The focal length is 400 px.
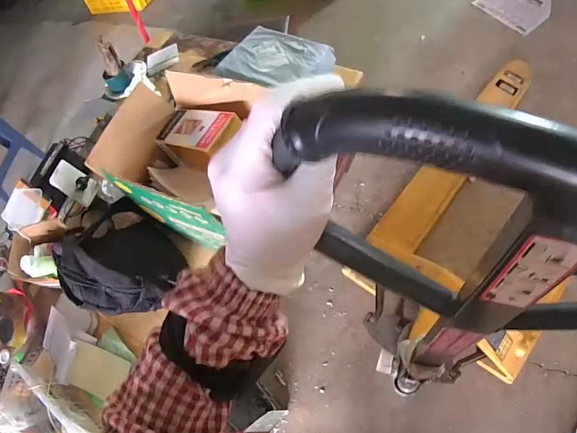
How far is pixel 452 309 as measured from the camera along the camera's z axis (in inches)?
14.02

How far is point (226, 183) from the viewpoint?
0.215 meters

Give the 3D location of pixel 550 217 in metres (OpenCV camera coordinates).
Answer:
(0.126, 0.000, 0.164)

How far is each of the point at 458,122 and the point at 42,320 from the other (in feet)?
3.693

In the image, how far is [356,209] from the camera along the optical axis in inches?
57.14

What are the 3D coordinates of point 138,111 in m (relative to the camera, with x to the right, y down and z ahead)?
(-0.362, -0.238, 0.868)

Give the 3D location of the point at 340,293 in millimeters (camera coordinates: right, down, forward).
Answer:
(167, 253, 1287)

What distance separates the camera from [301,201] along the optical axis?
0.220 meters

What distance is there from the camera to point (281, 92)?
20.4 centimetres

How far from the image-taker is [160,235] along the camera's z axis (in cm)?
104.0

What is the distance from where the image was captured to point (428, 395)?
3.777 ft

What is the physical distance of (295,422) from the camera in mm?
1170

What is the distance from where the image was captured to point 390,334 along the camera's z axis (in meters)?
1.048
